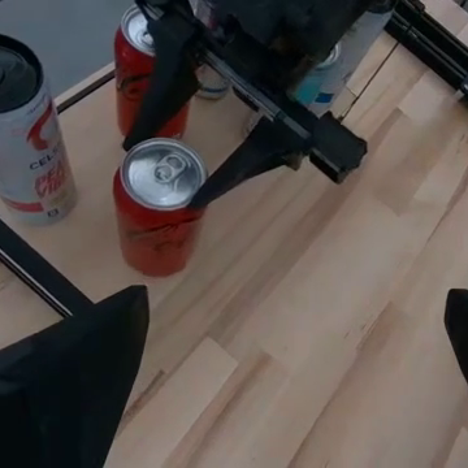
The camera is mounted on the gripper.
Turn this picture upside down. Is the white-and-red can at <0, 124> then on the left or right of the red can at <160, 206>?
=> Right
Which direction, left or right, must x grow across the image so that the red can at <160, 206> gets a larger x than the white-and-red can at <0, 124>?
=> Right
